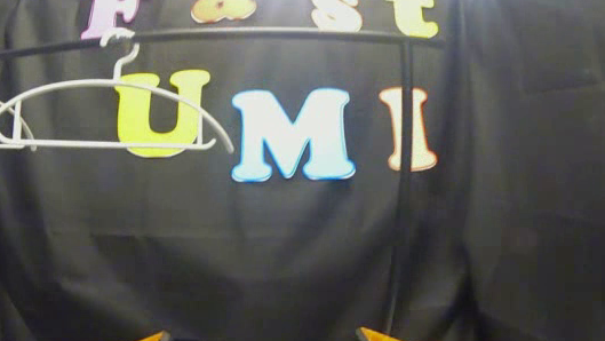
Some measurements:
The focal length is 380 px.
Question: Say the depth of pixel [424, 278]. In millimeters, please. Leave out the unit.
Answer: 1130

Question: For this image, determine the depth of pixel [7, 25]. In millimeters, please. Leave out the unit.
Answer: 926

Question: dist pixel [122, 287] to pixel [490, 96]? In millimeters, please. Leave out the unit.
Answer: 1324

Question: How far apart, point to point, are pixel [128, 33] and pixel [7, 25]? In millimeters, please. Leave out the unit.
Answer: 1049

